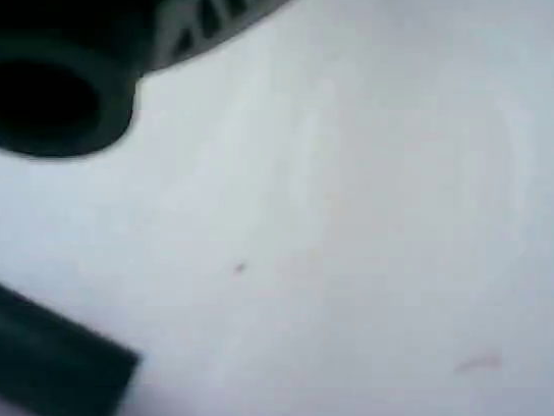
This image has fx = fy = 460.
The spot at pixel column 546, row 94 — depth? 0.206 m
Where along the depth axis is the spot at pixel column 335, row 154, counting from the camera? 0.221 m
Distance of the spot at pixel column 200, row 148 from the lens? 0.224 m
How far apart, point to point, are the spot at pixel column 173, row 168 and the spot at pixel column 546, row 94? 0.176 m
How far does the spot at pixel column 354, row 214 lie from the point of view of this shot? 0.230 m
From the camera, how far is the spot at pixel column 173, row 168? 0.228 m
